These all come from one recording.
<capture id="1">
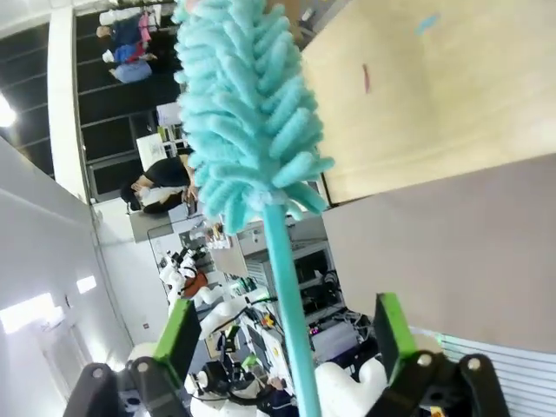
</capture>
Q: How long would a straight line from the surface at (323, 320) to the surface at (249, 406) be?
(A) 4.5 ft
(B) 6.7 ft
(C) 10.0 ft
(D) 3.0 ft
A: B
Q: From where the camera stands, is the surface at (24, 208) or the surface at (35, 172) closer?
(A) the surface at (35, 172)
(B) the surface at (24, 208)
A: B
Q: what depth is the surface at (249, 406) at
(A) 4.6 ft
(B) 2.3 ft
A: B
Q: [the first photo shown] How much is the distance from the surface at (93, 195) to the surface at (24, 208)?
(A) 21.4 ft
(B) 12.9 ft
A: B
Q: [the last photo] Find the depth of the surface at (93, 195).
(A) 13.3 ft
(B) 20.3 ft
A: B
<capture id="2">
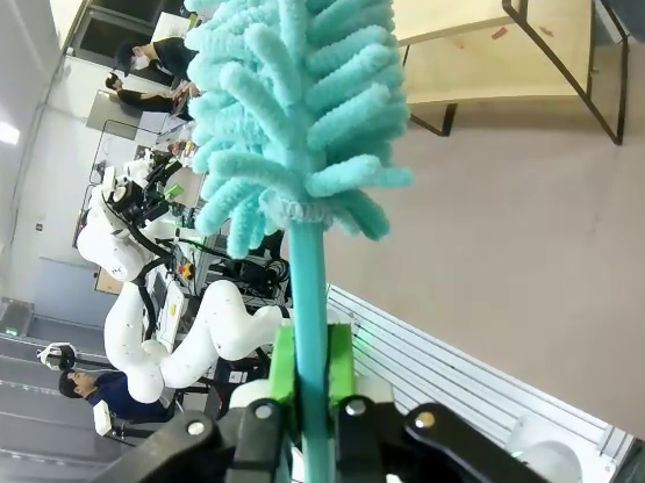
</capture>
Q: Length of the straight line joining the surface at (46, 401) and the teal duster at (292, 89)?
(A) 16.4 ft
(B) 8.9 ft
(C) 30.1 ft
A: A
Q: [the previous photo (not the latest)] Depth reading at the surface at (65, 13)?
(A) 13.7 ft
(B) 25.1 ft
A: A
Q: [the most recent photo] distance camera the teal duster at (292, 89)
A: 0.3 ft.
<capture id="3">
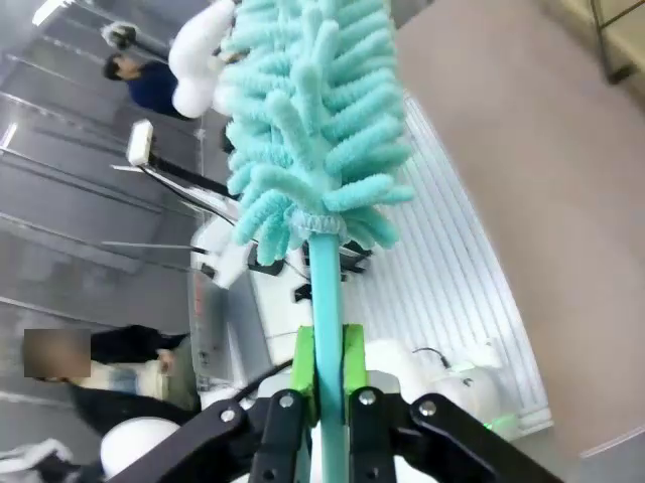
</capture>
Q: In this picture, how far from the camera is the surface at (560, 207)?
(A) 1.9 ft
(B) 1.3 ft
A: A
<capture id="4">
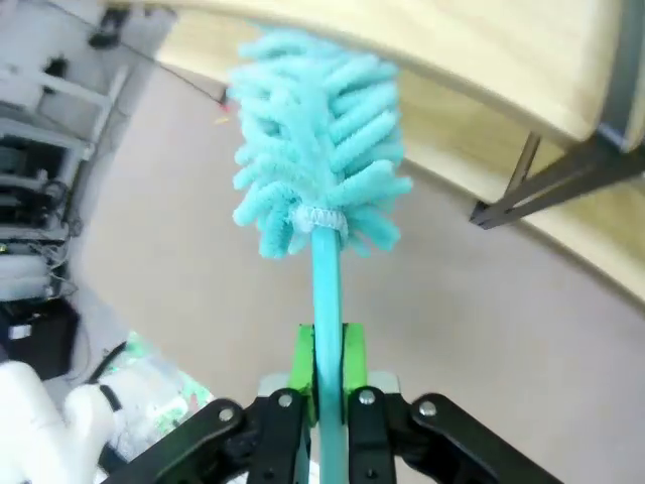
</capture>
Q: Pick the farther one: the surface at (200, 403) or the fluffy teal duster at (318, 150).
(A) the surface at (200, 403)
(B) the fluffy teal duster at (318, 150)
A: A
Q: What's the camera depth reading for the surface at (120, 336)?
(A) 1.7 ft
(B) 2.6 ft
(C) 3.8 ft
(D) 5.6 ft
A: D
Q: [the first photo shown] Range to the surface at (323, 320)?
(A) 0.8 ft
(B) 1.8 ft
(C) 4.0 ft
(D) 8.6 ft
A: D
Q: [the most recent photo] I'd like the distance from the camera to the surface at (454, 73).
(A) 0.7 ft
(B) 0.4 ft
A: B
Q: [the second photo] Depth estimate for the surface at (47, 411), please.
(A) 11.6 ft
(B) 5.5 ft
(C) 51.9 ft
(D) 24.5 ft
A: A
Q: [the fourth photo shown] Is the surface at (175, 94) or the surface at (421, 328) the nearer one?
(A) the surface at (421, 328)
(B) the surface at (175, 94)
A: A
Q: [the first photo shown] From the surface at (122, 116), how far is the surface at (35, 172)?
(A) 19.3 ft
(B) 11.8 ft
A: B
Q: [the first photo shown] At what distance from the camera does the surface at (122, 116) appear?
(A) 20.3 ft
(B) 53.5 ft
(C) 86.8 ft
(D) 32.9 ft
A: A
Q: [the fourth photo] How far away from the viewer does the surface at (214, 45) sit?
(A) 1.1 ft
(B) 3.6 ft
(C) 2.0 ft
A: A
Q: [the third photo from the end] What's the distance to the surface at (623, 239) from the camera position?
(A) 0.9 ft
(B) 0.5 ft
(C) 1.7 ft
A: C
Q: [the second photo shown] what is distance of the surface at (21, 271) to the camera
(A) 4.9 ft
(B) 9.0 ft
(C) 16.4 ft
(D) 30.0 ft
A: C
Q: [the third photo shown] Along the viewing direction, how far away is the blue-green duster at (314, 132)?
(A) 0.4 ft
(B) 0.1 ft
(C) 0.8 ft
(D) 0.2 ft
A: A
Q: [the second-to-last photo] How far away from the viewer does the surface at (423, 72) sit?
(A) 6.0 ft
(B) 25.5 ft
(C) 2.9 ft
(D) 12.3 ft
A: C
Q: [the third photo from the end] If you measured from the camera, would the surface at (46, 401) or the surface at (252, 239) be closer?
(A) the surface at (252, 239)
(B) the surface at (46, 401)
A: A
